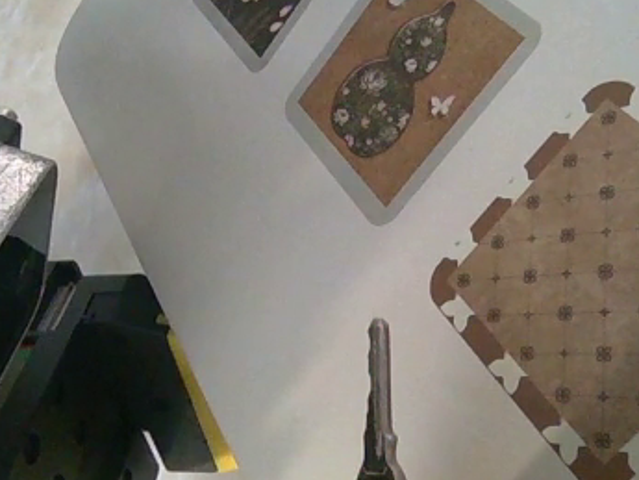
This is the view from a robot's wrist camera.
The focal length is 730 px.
Query: Depth estimate for the surface at (x=186, y=30), please. I need it in centimetres. Roughly is fine.
Result: Looks like 17 centimeters.
Query: Depth estimate for the surface at (x=623, y=102), please. I need it in centimetres. Roughly is fine.
Result: Looks like 9 centimeters.
Query: Depth estimate for the cream box located at (x=241, y=175), please. I need it in centimetres. Roughly is fine.
Result: Looks like 14 centimeters.
Query: Depth estimate for the surface at (x=186, y=37), please. I need it in centimetres. Roughly is fine.
Result: Looks like 17 centimeters.
